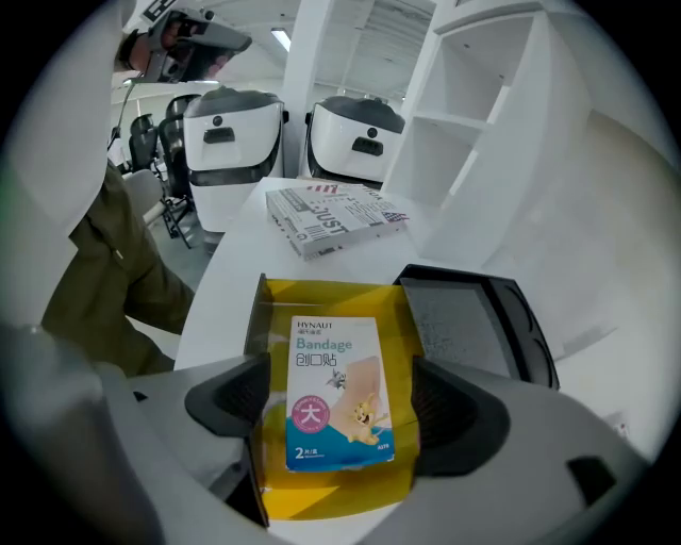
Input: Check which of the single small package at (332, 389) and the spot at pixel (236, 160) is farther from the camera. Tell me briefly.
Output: The spot at pixel (236, 160) is further away.
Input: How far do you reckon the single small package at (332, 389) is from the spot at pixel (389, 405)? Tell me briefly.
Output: Best guess: 6.0 centimetres.
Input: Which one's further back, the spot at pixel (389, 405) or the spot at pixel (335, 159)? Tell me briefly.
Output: Farther: the spot at pixel (335, 159)
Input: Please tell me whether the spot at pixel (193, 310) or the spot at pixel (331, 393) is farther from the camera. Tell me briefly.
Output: Probably the spot at pixel (193, 310).
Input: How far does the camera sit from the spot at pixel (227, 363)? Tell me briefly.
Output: That's 5.9 centimetres.
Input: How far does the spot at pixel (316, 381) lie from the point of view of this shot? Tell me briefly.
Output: About 12.0 centimetres.
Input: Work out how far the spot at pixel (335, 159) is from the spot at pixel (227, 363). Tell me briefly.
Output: They're about 88.5 centimetres apart.
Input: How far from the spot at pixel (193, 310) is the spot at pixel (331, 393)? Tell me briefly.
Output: About 17.6 centimetres apart.
